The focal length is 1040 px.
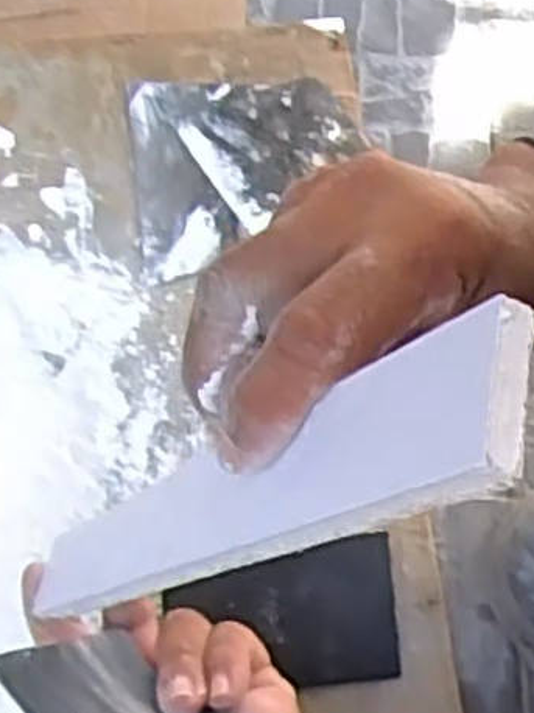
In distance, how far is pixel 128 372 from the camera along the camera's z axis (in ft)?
1.96

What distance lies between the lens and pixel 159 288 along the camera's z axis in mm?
613

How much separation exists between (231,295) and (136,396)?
1.124ft

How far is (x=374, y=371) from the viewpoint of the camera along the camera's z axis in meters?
0.23

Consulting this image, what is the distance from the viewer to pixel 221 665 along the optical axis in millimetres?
418

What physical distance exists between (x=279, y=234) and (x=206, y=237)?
1.197 feet

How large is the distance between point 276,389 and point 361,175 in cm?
6.0

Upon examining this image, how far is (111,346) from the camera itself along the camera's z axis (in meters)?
0.60

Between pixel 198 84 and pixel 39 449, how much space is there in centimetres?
25.4

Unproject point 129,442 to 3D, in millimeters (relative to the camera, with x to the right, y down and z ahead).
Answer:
(-74, 45, 582)

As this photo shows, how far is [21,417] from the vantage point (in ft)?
1.94

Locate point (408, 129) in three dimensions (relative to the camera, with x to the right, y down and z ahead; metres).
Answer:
(0.094, -0.150, 0.673)

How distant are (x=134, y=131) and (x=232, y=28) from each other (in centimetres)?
10.4

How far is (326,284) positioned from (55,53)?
1.660ft

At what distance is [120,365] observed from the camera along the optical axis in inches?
23.54

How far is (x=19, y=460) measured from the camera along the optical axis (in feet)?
1.91

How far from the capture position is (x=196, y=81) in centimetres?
67.1

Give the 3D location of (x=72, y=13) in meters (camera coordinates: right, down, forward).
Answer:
(-0.137, -0.239, 0.702)
